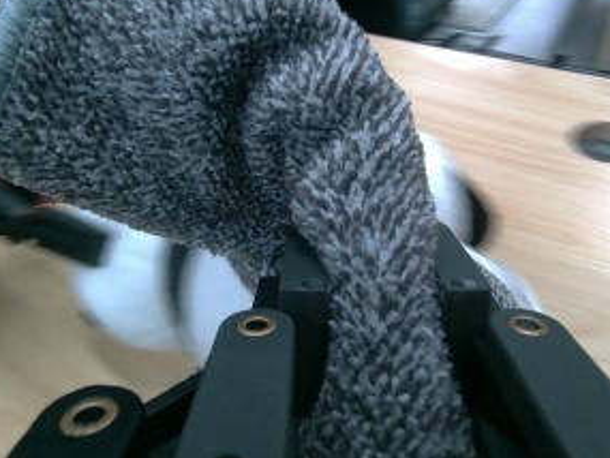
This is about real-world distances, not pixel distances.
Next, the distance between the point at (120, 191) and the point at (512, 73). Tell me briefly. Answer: Around 41.6 centimetres, point to point.
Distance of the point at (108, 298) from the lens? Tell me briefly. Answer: Maybe 25.6 centimetres.
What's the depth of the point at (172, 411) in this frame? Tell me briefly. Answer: 6.8 centimetres from the camera.
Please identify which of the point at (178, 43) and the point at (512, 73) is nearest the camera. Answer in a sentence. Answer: It's the point at (178, 43).
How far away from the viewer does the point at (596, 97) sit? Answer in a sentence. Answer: The depth is 37.3 centimetres.
